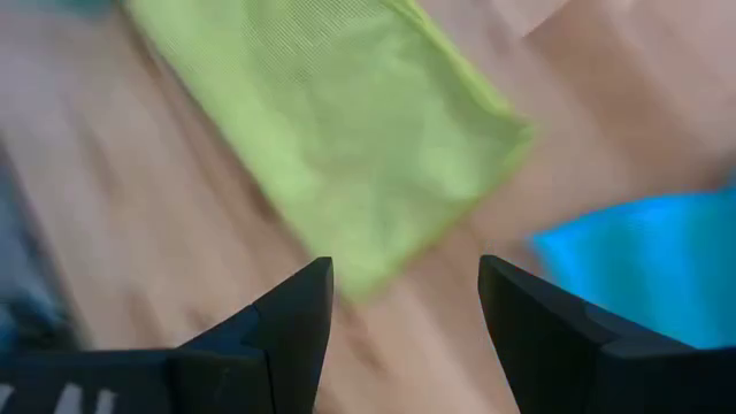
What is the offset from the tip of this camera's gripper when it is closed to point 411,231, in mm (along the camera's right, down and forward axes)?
(12, -4, 116)

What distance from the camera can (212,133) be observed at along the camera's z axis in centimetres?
27.8

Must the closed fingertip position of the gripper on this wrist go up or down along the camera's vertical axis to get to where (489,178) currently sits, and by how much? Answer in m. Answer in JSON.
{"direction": "up", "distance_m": 0.035}

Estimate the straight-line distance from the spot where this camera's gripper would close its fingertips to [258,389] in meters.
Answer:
0.061

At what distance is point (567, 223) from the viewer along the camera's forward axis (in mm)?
194

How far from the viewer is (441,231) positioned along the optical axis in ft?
0.717

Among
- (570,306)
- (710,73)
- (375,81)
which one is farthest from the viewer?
(375,81)

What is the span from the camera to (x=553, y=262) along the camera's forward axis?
0.195m

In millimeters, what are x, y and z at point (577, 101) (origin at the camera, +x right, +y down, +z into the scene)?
(105, -54, 189)

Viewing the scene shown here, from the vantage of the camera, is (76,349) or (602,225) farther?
(76,349)

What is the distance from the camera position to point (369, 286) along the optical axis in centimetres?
23.7

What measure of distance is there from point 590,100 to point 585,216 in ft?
0.193

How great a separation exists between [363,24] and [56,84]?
0.312 metres

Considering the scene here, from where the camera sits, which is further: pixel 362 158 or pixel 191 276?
pixel 191 276

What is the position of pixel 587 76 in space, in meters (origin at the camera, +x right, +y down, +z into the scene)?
(0.108, -0.067, 0.187)

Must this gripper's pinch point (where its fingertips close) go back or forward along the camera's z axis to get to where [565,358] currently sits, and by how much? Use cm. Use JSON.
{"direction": "back", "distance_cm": 4.3}

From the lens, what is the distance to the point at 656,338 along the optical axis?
0.060 m

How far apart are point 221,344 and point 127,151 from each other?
12.68 inches

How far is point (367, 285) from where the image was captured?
0.779 ft

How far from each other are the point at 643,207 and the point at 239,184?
24.7 centimetres

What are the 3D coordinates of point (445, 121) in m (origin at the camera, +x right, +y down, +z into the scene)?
(0.042, -0.050, 0.214)

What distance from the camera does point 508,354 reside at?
0.087m

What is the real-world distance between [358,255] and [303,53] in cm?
13.8

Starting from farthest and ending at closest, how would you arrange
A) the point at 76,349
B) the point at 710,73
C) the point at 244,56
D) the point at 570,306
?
1. the point at 76,349
2. the point at 244,56
3. the point at 710,73
4. the point at 570,306

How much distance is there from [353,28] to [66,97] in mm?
293

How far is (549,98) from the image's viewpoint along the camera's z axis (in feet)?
0.636

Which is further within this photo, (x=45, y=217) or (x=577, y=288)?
(x=45, y=217)
